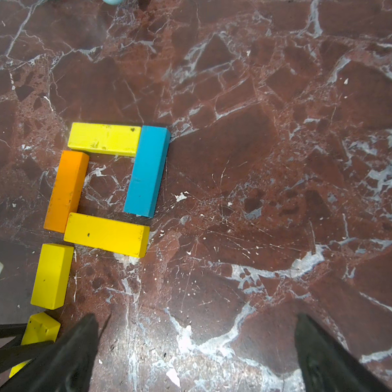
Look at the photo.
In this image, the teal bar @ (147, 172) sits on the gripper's left.
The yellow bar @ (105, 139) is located 0.22 metres from the end effector's fingertips.
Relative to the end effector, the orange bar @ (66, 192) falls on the left.
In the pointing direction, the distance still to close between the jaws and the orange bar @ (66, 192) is 0.16 metres.
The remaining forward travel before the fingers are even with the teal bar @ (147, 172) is 0.16 metres.
